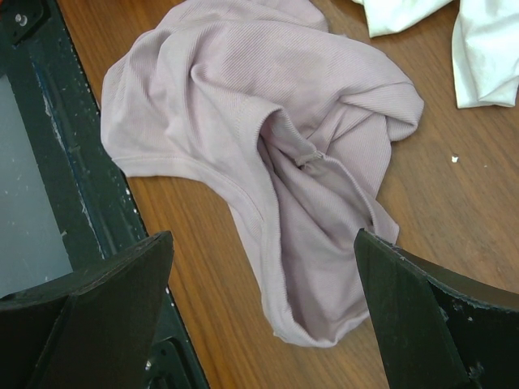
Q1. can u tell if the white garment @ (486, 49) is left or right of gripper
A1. right

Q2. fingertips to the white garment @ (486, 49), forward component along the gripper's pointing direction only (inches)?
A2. 5.0 inches

